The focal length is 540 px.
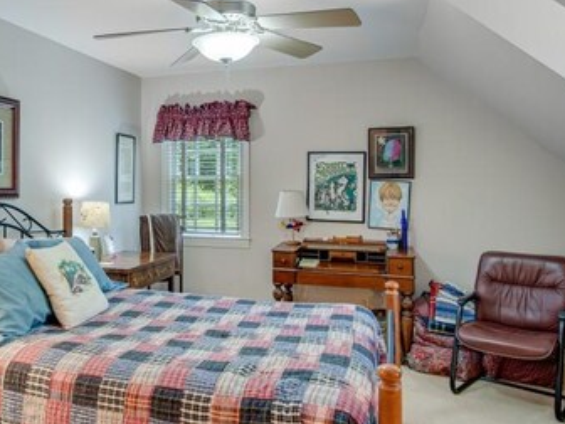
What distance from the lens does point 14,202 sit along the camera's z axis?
3.50m

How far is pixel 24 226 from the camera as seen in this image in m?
3.61

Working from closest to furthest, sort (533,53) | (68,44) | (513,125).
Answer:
(533,53) < (68,44) < (513,125)

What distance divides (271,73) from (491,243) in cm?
244

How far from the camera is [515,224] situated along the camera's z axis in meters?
4.88

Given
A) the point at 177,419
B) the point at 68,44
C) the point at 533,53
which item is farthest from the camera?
the point at 68,44

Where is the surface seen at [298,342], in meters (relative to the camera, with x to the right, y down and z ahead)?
(0.05, 0.59, 2.55)

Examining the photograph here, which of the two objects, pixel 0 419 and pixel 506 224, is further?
pixel 506 224

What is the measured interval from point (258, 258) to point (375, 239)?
1119 mm

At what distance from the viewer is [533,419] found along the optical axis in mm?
3669

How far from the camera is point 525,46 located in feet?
10.2

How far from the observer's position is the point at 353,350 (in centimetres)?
248

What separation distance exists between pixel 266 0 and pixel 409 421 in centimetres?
267

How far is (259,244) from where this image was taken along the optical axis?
5.37 m

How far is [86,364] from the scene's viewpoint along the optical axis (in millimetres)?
2162

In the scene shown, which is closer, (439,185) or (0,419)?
(0,419)

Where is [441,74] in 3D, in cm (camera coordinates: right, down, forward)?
(131, -117, 480)

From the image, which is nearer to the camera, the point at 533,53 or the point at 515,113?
the point at 533,53

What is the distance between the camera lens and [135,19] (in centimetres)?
348

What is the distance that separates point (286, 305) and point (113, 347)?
1211mm

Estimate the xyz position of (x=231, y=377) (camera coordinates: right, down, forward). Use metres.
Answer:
(-0.21, 0.63, 2.10)

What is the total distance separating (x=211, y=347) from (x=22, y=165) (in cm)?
210

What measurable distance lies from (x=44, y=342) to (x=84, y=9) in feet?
6.89
